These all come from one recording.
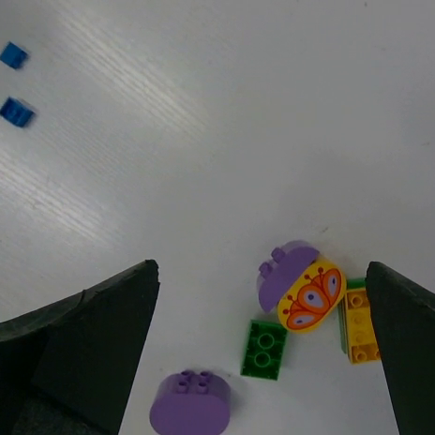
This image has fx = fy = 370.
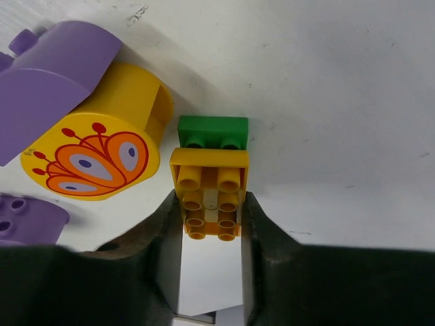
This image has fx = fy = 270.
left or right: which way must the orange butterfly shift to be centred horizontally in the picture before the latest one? left
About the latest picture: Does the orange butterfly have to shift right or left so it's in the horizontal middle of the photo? right
